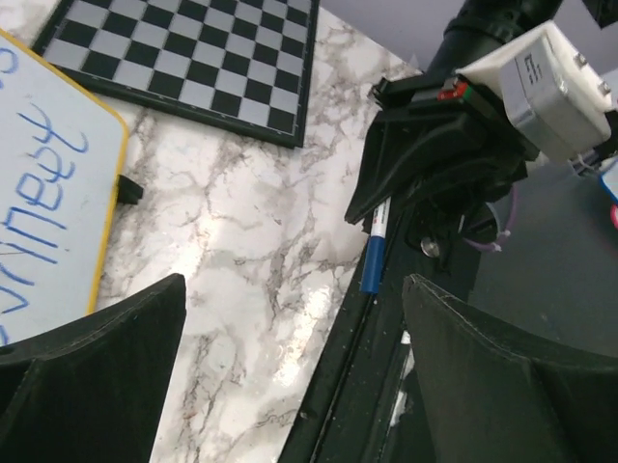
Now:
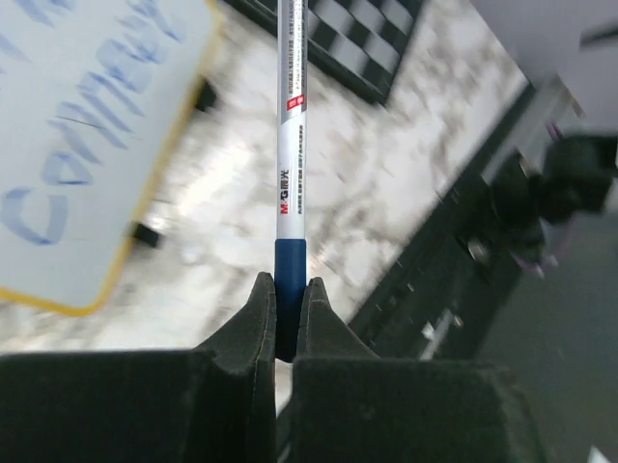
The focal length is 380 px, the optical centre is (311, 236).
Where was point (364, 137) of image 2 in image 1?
[290, 178]
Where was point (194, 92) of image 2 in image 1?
[116, 190]
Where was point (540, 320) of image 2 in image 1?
[514, 293]
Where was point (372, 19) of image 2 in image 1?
[267, 75]
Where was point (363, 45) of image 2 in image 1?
[265, 100]
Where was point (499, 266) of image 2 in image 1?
[457, 255]
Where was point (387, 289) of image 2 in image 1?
[357, 310]
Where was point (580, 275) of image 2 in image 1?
[541, 238]
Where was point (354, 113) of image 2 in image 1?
[275, 160]
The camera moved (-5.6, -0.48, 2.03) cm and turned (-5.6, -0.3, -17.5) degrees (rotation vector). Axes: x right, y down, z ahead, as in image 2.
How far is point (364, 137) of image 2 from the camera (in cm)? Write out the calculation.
In image 1: (290, 178)
Lens distortion: small
Corrected for the turn = (290, 178) rotated by (5.6, 0.3, 17.5) degrees = (316, 136)
Shift in x = 316 − 364 = -48 px
Pixels from centre = 316 − 311 = 5 px
Depth = (focal length × move right − pixels from centre × move ahead) / shift = (380 × (-5.6) − 5 × 2.03) / (-48) = (-2128 − 10.15) / (-48) = -2138.15 / (-48) = 44.5 cm
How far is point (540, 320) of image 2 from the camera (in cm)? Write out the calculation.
In image 1: (514, 293)
Lens distortion: small
Corrected for the turn = (514, 293) rotated by (5.6, 0.3, 17.5) degrees = (492, 314)
Shift in x = 492 − 540 = -48 px
Pixels from centre = 492 − 311 = 181 px
Depth = (focal length × move right − pixels from centre × move ahead) / shift = (380 × (-5.6) − 181 × 2.03) / (-48) = (-2128 − 367.43) / (-48) = -2495.43 / (-48) = 52.0 cm
